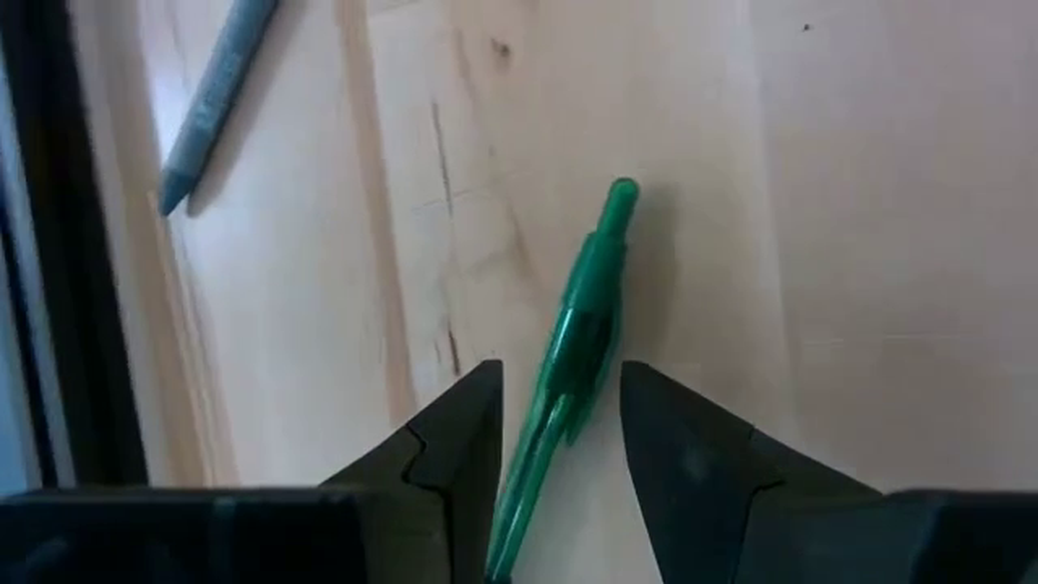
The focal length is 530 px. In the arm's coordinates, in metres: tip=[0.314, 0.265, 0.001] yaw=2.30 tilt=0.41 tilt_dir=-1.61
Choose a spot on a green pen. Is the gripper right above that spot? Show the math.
Green pen: at (571, 351)
Where the gripper would land: (575, 383)
Error right in the picture ≈ 0.000 m
Error up in the picture ≈ 0.007 m
Picture right, in the arm's axes = (cos(yaw), sin(yaw)) = (cos(2.30), sin(2.30)) = (-0.666, 0.746)
Picture up, in the arm's axes = (-sin(yaw), cos(yaw)) = (-0.746, -0.666)
Move = error right · picture right + error up · picture up = 0.000 · (-0.666, 0.746) + 0.007 · (-0.746, -0.666) = (-0.005, -0.005) m
Target = tip + move = (0.314, 0.265) + (-0.005, -0.005) = (0.309, 0.260) m
Length of the move = √((-0.005)² + (-0.005)²) = 0.007 m
Lined up (within 0.02 m)? 0.007 < 0.02, so yes
